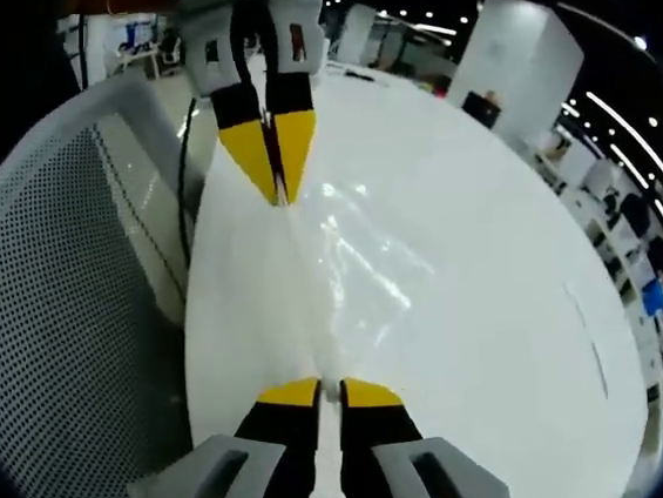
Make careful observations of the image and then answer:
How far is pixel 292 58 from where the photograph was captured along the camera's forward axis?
0.320 ft

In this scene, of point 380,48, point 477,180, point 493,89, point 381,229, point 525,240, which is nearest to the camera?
point 381,229

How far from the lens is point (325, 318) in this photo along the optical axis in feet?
0.595

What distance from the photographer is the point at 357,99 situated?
1.997ft

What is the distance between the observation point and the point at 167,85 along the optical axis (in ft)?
8.845

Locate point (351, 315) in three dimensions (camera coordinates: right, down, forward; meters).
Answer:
(0.016, 0.051, 0.188)

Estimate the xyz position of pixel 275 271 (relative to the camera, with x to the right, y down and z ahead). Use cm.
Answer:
(-4.6, 1.9, 19.8)

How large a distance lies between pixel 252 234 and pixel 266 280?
0.167 ft

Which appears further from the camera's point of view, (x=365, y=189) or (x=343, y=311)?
(x=365, y=189)

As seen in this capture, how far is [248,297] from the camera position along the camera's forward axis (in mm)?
178

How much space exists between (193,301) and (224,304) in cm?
2.6

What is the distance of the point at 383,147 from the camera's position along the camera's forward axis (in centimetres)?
40.8

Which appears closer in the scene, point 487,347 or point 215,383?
point 215,383

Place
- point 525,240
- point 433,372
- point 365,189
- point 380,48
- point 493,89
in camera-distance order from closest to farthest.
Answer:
1. point 433,372
2. point 365,189
3. point 525,240
4. point 493,89
5. point 380,48

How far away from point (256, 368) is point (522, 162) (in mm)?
1201

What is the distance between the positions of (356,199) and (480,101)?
2635 millimetres

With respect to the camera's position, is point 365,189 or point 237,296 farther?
point 365,189

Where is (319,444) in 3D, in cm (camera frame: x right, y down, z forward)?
(-0.7, 12.3, 12.1)

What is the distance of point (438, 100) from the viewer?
1.097 m

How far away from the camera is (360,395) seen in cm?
8.5

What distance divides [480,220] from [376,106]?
0.451 meters

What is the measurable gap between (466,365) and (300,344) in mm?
145

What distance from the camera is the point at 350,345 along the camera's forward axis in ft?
0.562
